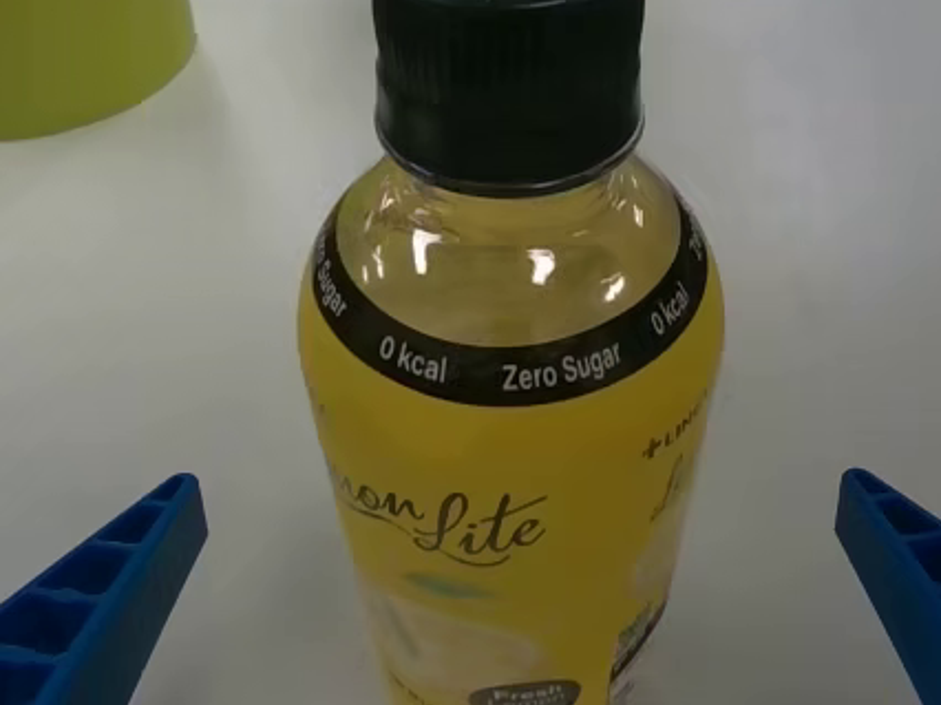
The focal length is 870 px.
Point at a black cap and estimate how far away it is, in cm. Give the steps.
Pixel: (491, 47)
Edges: (378, 44), (639, 44)
Apparent size = 639 - 378 = 261 px
Actual size: about 2.8 cm
Distance from the camera = focal length * actual size / apparent size = 870 * 2.8 / 261 = 9.3 cm
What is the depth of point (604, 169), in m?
0.099
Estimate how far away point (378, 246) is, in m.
0.108
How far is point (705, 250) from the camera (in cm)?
12.1
